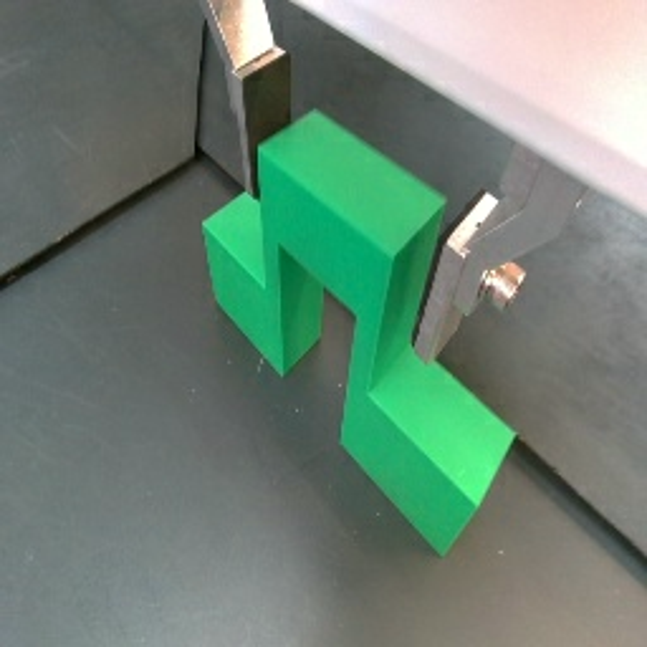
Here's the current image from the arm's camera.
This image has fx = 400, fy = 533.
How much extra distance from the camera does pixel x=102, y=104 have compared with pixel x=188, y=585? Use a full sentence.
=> Pixel x=102, y=104 is more remote from the camera than pixel x=188, y=585 by 10.0 centimeters.
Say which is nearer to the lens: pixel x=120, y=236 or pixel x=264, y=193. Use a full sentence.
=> Between pixel x=264, y=193 and pixel x=120, y=236, the nearer to the camera turns out to be pixel x=264, y=193.
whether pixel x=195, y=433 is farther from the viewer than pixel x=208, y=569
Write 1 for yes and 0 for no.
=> 1
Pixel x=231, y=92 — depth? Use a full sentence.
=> Pixel x=231, y=92 is at a depth of 15.3 centimeters.
